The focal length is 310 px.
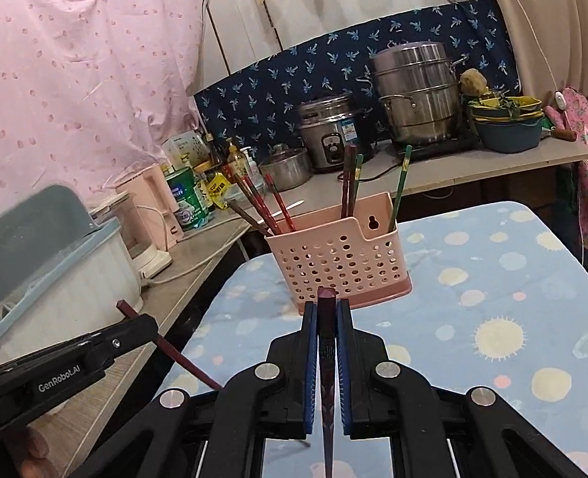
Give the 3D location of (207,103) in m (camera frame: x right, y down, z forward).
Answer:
(-0.433, -0.647, 1.346)

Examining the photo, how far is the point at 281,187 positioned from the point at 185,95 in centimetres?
65.9

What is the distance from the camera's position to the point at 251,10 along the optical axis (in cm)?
116.7

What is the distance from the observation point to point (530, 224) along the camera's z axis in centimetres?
44.2

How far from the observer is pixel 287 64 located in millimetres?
1172

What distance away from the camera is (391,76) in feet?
2.645

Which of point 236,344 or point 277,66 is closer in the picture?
point 236,344

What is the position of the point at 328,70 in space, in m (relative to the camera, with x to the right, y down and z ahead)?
(0.130, -0.703, 1.145)

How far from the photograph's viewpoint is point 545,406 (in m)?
0.189

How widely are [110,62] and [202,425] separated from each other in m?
1.255

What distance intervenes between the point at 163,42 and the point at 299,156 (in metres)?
0.808

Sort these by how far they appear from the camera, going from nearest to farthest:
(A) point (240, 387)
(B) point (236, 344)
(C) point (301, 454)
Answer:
(A) point (240, 387) < (C) point (301, 454) < (B) point (236, 344)

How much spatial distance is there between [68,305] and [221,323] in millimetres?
288

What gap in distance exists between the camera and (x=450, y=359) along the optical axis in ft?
0.995

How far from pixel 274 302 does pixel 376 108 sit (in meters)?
0.995

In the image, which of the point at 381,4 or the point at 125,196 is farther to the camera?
the point at 381,4

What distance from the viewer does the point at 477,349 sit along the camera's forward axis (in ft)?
0.968

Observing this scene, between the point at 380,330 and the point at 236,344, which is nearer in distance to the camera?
the point at 380,330

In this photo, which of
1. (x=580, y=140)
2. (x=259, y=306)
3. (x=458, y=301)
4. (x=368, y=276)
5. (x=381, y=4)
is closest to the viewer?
(x=458, y=301)

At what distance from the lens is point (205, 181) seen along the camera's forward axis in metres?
1.213

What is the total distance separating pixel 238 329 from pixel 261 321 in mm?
44

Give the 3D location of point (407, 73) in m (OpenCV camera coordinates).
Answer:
(0.324, -0.492, 0.768)

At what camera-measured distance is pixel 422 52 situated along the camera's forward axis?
0.724 m
